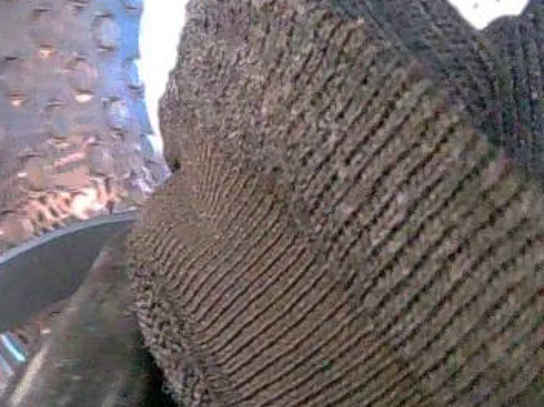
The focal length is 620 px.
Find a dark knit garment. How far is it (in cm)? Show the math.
Location: (369, 301)
Edges: (180, 404), (465, 111)
Apparent span = √((465 − 180)² + (404 − 111)²) = 409 px
Real span ≈ 3.8 cm
Depth = focal length × real span / apparent span = 620 × 3.8 / 409 = 5.8 cm
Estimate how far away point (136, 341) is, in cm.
6.2
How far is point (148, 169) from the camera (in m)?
0.422
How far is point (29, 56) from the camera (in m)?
0.360
